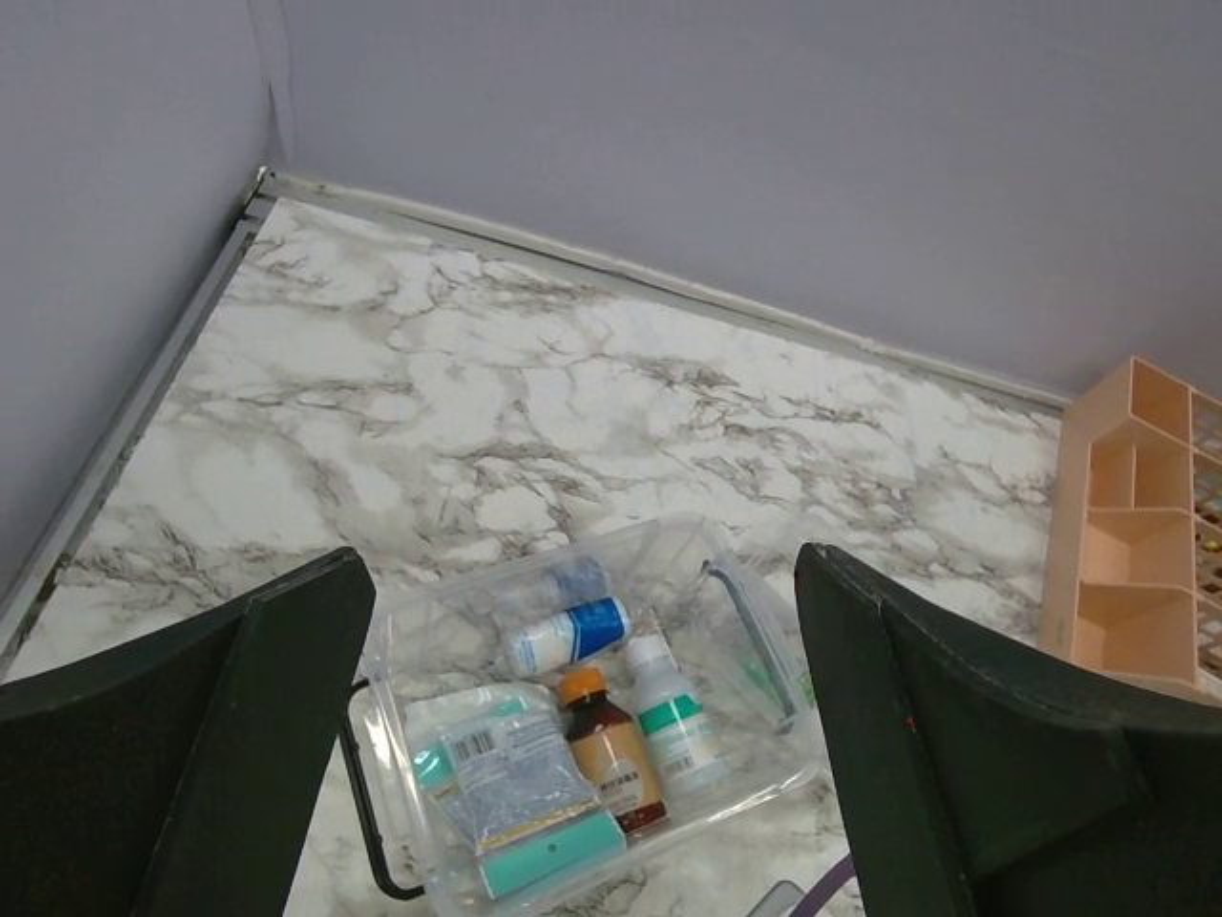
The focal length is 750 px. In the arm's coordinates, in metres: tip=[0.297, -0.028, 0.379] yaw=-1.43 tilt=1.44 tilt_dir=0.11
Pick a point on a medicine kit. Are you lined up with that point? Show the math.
Medicine kit: at (482, 810)
Spot straight below the gripper: (454, 806)
Offset right in the image ≈ 0.015 m
Offset up in the image ≈ -0.004 m
Image right, in the arm's axes = (cos(yaw), sin(yaw)) = (cos(-1.43), sin(-1.43)) = (0.140, -0.990)
Image up, in the arm's axes = (-sin(yaw), cos(yaw)) = (0.990, 0.140)
Move = offset right × image right + offset up × image up = 0.015 × (0.140, -0.990) + (-0.004) × (0.990, 0.140) = (-0.002, -0.015) m
Target = tip + move = (0.297, -0.028) + (-0.002, -0.015) = (0.295, -0.043) m
Distance to move = √((-0.002)² + (-0.015)²) = 0.015 m
Lined up (within 0.02 m)? 0.015 < 0.02, so yes
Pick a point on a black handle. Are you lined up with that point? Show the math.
Black handle: at (379, 854)
Spot straight below the gripper: (454, 806)
Offset right in the image ≈ -0.036 m
Offset up in the image ≈ -0.028 m
Image right, in the arm's axes = (cos(yaw), sin(yaw)) = (cos(-1.43), sin(-1.43)) = (0.140, -0.990)
Image up, in the arm's axes = (-sin(yaw), cos(yaw)) = (0.990, 0.140)
Move = offset right × image right + offset up × image up = -0.036 × (0.140, -0.990) + (-0.028) × (0.990, 0.140) = (-0.033, 0.032) m
Target = tip + move = (0.297, -0.028) + (-0.033, 0.032) = (0.264, 0.004) m
Distance to move = √((-0.033)² + 0.032²) = 0.046 m
Lined up (within 0.02 m)? 0.046 ≥ 0.02, so no
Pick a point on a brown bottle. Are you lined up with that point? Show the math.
Brown bottle: at (604, 736)
Spot straight below the gripper: (454, 806)
Offset right in the image ≈ 0.084 m
Offset up in the image ≈ 0.040 m
Image right, in the arm's axes = (cos(yaw), sin(yaw)) = (cos(-1.43), sin(-1.43)) = (0.140, -0.990)
Image up, in the arm's axes = (-sin(yaw), cos(yaw)) = (0.990, 0.140)
Move = offset right × image right + offset up × image up = 0.084 × (0.140, -0.990) + 0.040 × (0.990, 0.140) = (0.051, -0.078) m
Target = tip + move = (0.297, -0.028) + (0.051, -0.078) = (0.348, -0.106) m
Distance to move = √(0.051² + (-0.078)²) = 0.093 m
Lined up (within 0.02 m)? 0.093 ≥ 0.02, so no
